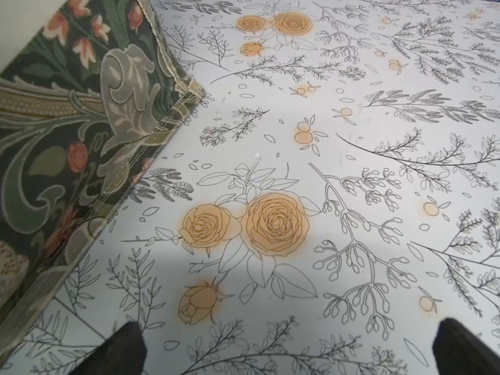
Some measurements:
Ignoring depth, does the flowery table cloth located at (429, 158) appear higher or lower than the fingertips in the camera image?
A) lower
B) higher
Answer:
B) higher
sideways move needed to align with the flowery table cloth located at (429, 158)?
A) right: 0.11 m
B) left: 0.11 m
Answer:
A) right: 0.11 m
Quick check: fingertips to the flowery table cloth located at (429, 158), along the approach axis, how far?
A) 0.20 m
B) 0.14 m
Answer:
B) 0.14 m
